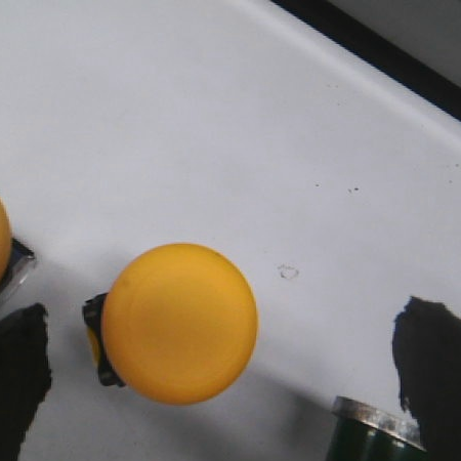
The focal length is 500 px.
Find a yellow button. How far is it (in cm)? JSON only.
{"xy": [178, 312], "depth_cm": 12.2}
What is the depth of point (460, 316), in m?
0.235
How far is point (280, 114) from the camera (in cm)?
23.1
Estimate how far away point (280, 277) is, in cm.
21.2
